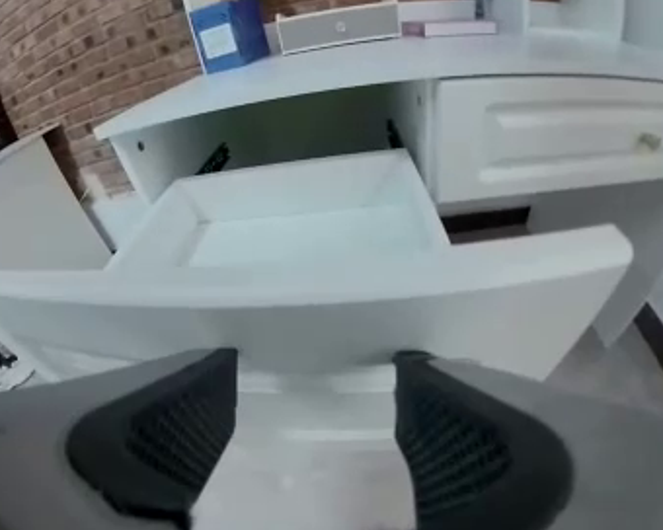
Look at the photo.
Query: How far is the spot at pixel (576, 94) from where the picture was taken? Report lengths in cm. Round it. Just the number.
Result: 23
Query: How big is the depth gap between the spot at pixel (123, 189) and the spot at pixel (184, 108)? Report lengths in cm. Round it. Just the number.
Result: 82
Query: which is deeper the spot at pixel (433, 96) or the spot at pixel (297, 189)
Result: spot at pixel (297, 189)
